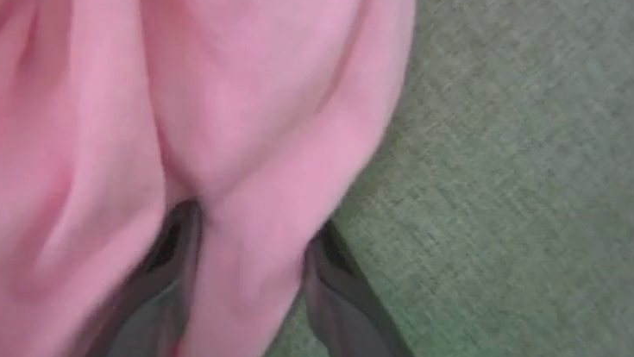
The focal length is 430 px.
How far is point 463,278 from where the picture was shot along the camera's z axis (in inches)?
3.99

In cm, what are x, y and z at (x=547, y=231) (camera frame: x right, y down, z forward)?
(5.2, 1.2, 10.6)

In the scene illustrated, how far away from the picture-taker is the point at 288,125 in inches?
3.27

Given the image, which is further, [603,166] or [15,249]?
[603,166]

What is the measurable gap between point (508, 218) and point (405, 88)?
0.123 ft

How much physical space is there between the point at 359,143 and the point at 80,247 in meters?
0.057

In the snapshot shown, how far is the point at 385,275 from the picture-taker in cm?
9.8

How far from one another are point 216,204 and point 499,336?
7.0 cm

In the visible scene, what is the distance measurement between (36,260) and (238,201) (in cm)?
3.9

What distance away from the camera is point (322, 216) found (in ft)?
0.280

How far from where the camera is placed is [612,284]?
109mm

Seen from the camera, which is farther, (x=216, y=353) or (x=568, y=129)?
(x=568, y=129)

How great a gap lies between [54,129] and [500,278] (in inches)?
3.93

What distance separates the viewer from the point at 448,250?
0.101 m

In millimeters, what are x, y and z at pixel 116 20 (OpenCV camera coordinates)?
(-37, -29, 73)

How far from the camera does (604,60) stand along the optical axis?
0.110m

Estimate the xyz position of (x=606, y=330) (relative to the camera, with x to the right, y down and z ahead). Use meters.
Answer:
(0.066, 0.035, 0.109)

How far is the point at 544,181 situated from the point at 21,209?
0.111 metres

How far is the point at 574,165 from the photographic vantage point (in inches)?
4.22

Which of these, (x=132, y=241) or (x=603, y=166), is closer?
(x=132, y=241)

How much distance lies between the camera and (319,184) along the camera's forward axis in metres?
0.085
